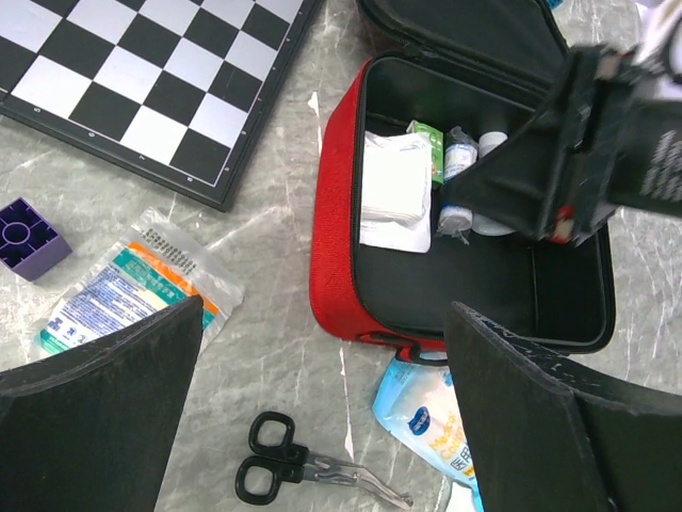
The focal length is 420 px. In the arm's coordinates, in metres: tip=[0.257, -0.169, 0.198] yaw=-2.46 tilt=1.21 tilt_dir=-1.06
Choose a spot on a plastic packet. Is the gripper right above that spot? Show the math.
Plastic packet: at (157, 266)
Going straight down, the gripper lands at: (229, 347)
Offset right in the image ~ -0.058 m
Offset up in the image ~ 0.054 m
Image right, in the arm's axes = (cos(yaw), sin(yaw)) = (cos(-2.46), sin(-2.46)) = (-0.777, -0.630)
Image up, in the arm's axes = (-sin(yaw), cos(yaw)) = (0.630, -0.777)
Move = offset right * image right + offset up * image up = -0.058 * (-0.777, -0.630) + 0.054 * (0.630, -0.777) = (0.079, -0.005) m
New position = tip + move = (0.257, -0.169) + (0.079, -0.005) = (0.336, -0.174) m
Length of the move = sqrt(0.079**2 + (-0.005)**2) = 0.079 m
Lined up (within 0.02 m)? 0.079 >= 0.02, so no
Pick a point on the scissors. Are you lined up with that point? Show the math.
Scissors: at (290, 461)
Going straight down, the gripper lands at: (229, 347)
Offset right in the image ~ 0.051 m
Offset up in the image ~ -0.080 m
Image right, in the arm's axes = (cos(yaw), sin(yaw)) = (cos(-2.46), sin(-2.46)) = (-0.777, -0.630)
Image up, in the arm's axes = (-sin(yaw), cos(yaw)) = (0.630, -0.777)
Move = offset right * image right + offset up * image up = 0.051 * (-0.777, -0.630) + (-0.080) * (0.630, -0.777) = (-0.090, 0.030) m
New position = tip + move = (0.257, -0.169) + (-0.090, 0.030) = (0.167, -0.139) m
Length of the move = sqrt((-0.090)**2 + 0.030**2) = 0.095 m
Lined up (within 0.02 m)? 0.095 >= 0.02, so no
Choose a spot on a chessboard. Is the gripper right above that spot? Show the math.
Chessboard: at (162, 88)
Going straight down, the gripper lands at: (229, 347)
Offset right in the image ~ -0.073 m
Offset up in the image ~ 0.188 m
Image right, in the arm's axes = (cos(yaw), sin(yaw)) = (cos(-2.46), sin(-2.46)) = (-0.777, -0.630)
Image up, in the arm's axes = (-sin(yaw), cos(yaw)) = (0.630, -0.777)
Move = offset right * image right + offset up * image up = -0.073 * (-0.777, -0.630) + 0.188 * (0.630, -0.777) = (0.175, -0.100) m
New position = tip + move = (0.257, -0.169) + (0.175, -0.100) = (0.432, -0.269) m
Length of the move = sqrt(0.175**2 + (-0.100)**2) = 0.202 m
Lined up (within 0.02 m)? 0.202 >= 0.02, so no
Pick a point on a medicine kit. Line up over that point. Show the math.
Medicine kit: at (474, 64)
Going straight down, the gripper lands at: (229, 347)
Offset right in the image ~ 0.163 m
Offset up in the image ~ 0.235 m
Image right, in the arm's axes = (cos(yaw), sin(yaw)) = (cos(-2.46), sin(-2.46)) = (-0.777, -0.630)
Image up, in the arm's axes = (-sin(yaw), cos(yaw)) = (0.630, -0.777)
Move = offset right * image right + offset up * image up = 0.163 * (-0.777, -0.630) + 0.235 * (0.630, -0.777) = (0.021, -0.285) m
New position = tip + move = (0.257, -0.169) + (0.021, -0.285) = (0.278, -0.454) m
Length of the move = sqrt(0.021**2 + (-0.285)**2) = 0.286 m
Lined up before moving (within 0.02 m)? 0.286 >= 0.02, so no
